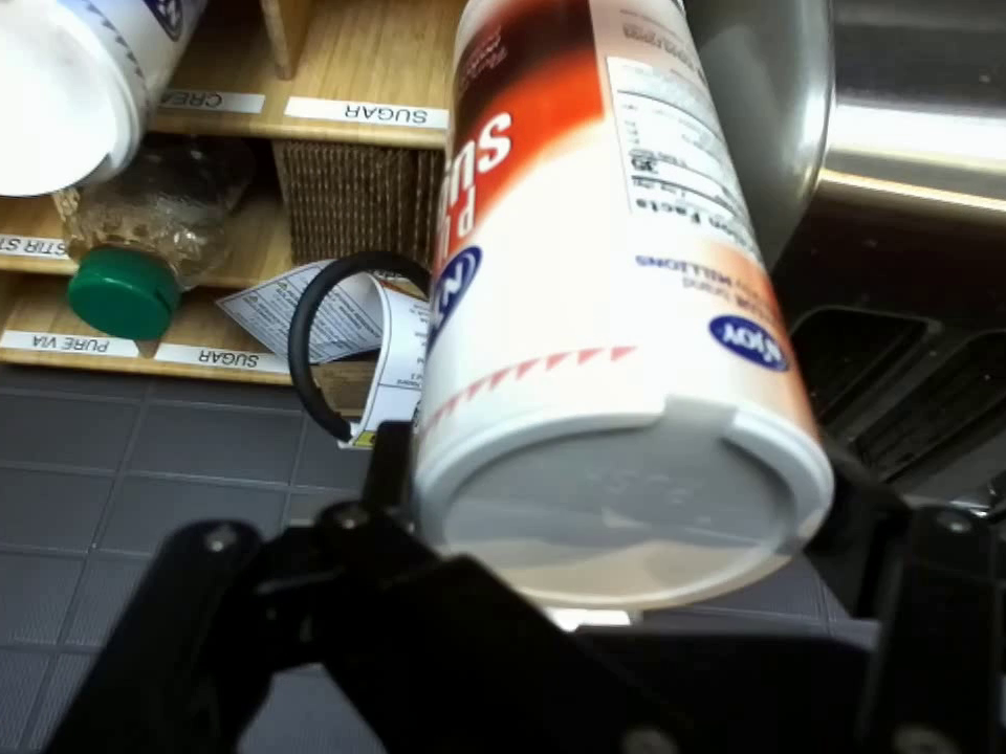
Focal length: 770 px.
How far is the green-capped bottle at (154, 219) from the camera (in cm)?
33.9
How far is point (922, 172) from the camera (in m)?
0.209
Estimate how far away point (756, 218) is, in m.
0.226
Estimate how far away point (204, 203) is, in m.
0.345
